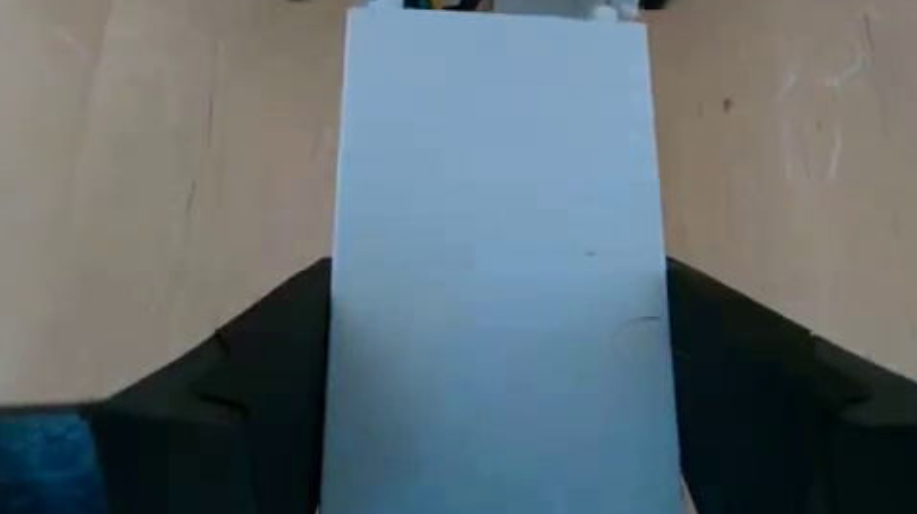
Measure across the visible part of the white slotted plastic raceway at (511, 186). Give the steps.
Physical span ~ 4.8 cm
Edges: (338, 186), (658, 186)
Apparent span = 658 - 338 = 320 px
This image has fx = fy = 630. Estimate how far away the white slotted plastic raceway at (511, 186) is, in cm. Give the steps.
Depth = focal length * physical span / apparent span = 630 * 4.8 / 320 = 9.4 cm
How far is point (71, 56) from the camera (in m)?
0.14
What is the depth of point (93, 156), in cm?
13.6
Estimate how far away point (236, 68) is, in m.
0.14
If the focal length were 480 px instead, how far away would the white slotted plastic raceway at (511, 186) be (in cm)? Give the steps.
Depth = focal length * physical span / apparent span = 480 * 4.8 / 320 = 7.2 cm
